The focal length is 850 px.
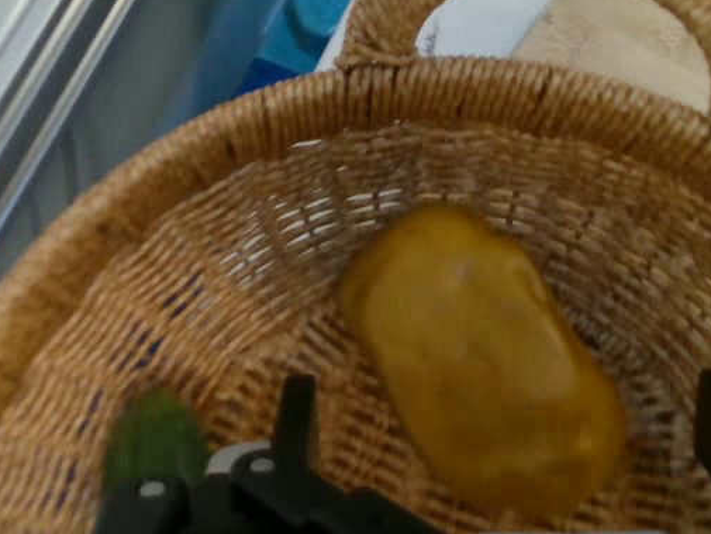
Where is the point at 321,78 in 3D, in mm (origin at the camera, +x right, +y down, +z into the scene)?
(-9, -51, 228)

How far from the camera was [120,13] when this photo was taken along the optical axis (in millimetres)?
425

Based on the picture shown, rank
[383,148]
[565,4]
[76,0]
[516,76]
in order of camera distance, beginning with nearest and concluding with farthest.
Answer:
[516,76] → [383,148] → [565,4] → [76,0]

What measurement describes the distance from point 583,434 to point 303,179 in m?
0.107

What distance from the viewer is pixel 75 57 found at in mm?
405

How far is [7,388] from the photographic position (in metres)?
0.231

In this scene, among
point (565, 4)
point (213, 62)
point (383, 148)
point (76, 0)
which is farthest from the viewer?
point (213, 62)

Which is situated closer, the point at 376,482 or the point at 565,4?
the point at 376,482

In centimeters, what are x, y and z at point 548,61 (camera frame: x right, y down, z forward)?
(6.9, -7.3, 30.4)

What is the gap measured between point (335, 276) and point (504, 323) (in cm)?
7.1

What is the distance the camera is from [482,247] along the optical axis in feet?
0.761

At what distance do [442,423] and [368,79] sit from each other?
0.309 feet

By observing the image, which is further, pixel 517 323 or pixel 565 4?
pixel 565 4

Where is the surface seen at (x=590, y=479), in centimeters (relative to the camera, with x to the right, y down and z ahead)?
(6.1, 5.5, 22.4)

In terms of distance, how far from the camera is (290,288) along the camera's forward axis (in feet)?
0.906

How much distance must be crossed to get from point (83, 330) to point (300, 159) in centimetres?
8.0

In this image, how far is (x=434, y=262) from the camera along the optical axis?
9.11 inches

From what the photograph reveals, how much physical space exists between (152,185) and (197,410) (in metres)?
0.079

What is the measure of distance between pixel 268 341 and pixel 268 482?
0.510 feet

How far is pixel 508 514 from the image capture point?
0.258 m

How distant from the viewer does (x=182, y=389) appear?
270 mm

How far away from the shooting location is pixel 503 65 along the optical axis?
22.2 centimetres
